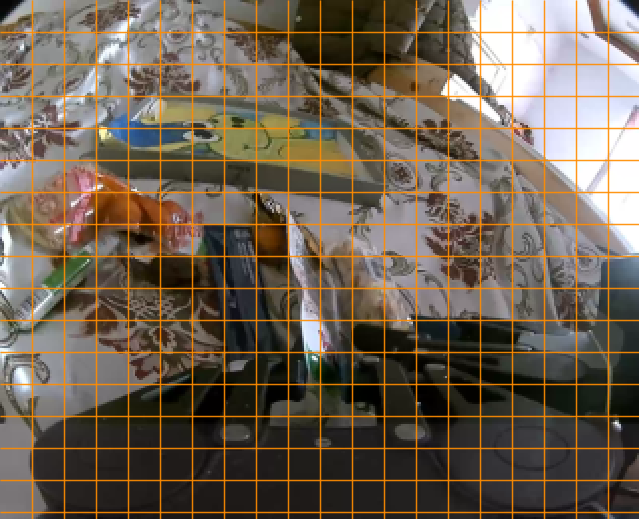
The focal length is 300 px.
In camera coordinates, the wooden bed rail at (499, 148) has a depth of 471 mm.
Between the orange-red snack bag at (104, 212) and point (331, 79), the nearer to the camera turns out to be the orange-red snack bag at (104, 212).
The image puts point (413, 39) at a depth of 630 mm.
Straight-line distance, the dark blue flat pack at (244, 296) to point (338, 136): 407 mm.
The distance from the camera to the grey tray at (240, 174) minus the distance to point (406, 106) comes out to -254 mm.
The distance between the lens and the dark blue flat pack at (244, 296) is 208 mm.
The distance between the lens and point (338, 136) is 503 mm.
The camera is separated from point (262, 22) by 807 mm.
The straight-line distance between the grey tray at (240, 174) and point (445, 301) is 256 mm.
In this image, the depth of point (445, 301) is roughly 298 mm.
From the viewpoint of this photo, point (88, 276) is 163 mm away.
